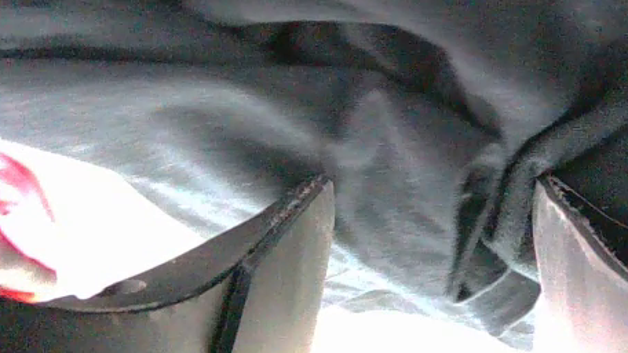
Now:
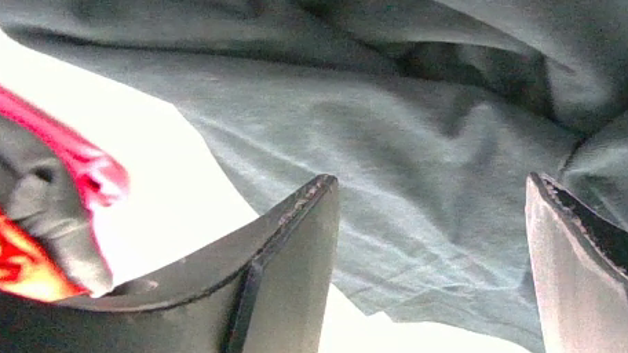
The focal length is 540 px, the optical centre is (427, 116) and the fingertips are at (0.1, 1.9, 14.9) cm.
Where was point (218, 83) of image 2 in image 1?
[3, 96]
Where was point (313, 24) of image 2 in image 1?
[144, 5]
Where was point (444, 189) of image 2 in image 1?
[343, 203]
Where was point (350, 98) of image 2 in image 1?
[198, 100]
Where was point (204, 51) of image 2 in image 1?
out of view
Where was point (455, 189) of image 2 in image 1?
[354, 199]
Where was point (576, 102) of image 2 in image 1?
[485, 97]
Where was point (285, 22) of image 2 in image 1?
[102, 7]
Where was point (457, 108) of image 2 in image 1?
[346, 101]
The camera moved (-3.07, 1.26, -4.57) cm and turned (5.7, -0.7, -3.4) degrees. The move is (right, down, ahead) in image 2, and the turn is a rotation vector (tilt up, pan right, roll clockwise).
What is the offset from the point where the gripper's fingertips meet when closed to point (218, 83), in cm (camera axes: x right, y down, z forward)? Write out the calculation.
Match in image 1: (3, 96)
Lens distortion: small
Corrected for the turn = (3, 96) rotated by (-5.7, 0.7, 3.4) degrees = (14, 125)
Disparity in x = 14 - 218 = -204 px
Pixels from centre = 14 - 427 = -413 px
Depth = (focal length · move right - pixels from centre · move ahead) / disparity = (540 · (-3.07) - (-413) · (-4.57)) / (-204) = (-1657.8 - 1887.41) / (-204) = -3545.21 / (-204) = 17.4 cm
Right of the camera = (x - centre x) · depth / focal length = (218 - 427) · 17.4 / 540 = -6.7 cm
Down from the camera = (y - centre y) · depth / focal length = (83 - 116) · 17.4 / 540 = -1.1 cm
From the fingertips = (right, down, depth) - fingertips = (-6.7, -1.1, 17.4) - (0.1, 1.9, 14.9) = (-6.8, -3.0, 2.5) cm
Is that point where the fingertips would close? no
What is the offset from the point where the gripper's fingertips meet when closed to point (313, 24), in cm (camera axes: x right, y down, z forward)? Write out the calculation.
Match in image 1: (144, 5)
Lens distortion: small
Corrected for the turn = (144, 5) rotated by (-5.7, 0.7, 3.4) degrees = (162, 45)
Disparity in x = 162 - 313 = -151 px
Pixels from centre = 162 - 427 = -265 px
Depth = (focal length · move right - pixels from centre · move ahead) / disparity = (540 · (-3.07) - (-265) · (-4.57)) / (-151) = (-1657.8 - 1211.05) / (-151) = -2868.85 / (-151) = 19.0 cm
Right of the camera = (x - centre x) · depth / focal length = (313 - 427) · 19.0 / 540 = -4.0 cm
Down from the camera = (y - centre y) · depth / focal length = (24 - 116) · 19.0 / 540 = -3.2 cm
From the fingertips = (right, down, depth) - fingertips = (-4.0, -3.2, 19.0) - (0.1, 1.9, 14.9) = (-4.1, -5.1, 4.1) cm
Is that point where the fingertips would close? no
